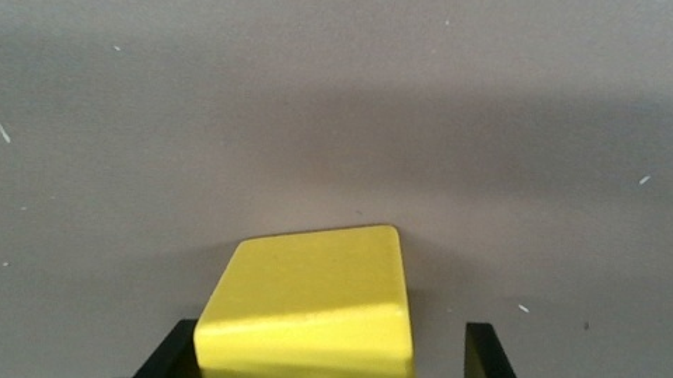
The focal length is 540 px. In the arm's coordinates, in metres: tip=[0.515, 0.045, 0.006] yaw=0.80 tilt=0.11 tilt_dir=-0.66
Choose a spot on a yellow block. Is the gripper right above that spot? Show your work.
Yellow block: at (306, 349)
Spot straight below the gripper: (340, 344)
Offset right in the picture ~ -0.006 m
Offset up in the picture ~ 0.021 m
Picture right, in the arm's axes = (cos(yaw), sin(yaw)) = (cos(0.80), sin(0.80)) = (0.697, 0.717)
Picture up, in the arm's axes = (-sin(yaw), cos(yaw)) = (-0.717, 0.697)
Move = offset right * picture right + offset up * picture up = -0.006 * (0.697, 0.717) + 0.021 * (-0.717, 0.697) = (-0.019, 0.010) m
Target = tip + move = (0.515, 0.045) + (-0.019, 0.010) = (0.496, 0.055) m
Length of the move = sqrt((-0.019)**2 + 0.010**2) = 0.021 m
Lined up (within 0.02 m)? 0.021 >= 0.02, so no
